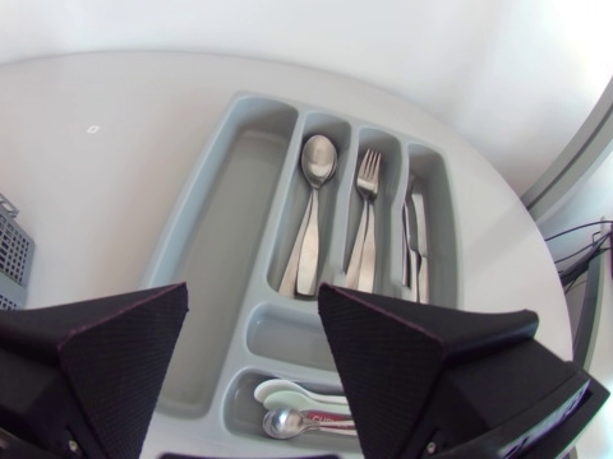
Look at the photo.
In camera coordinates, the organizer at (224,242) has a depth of 280 millimeters.
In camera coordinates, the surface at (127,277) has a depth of 238 millimeters.
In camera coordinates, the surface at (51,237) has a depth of 231 millimeters.
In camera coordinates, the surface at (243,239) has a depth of 286 millimeters.
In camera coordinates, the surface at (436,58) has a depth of 461 millimeters.
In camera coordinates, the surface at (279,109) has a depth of 333 millimeters.
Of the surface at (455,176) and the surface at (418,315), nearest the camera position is the surface at (418,315).
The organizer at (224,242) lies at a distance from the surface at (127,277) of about 104 millimeters.
